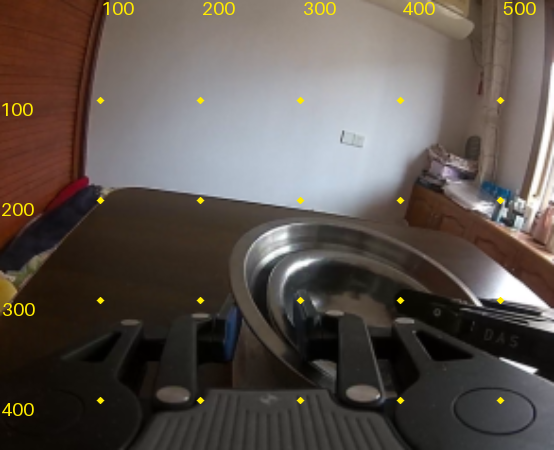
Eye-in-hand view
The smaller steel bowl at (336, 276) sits 0.7 ft from the camera.
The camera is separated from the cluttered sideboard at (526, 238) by 4.1 ft.
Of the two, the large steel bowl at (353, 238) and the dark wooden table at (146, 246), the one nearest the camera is the large steel bowl.
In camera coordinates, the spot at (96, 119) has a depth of 6.0 ft.
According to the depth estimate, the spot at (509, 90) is 5.1 ft from the camera.
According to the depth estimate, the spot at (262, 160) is 6.7 ft from the camera.
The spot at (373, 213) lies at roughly 7.3 ft from the camera.
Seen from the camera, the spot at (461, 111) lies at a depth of 6.4 ft.
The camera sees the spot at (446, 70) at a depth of 6.1 ft.
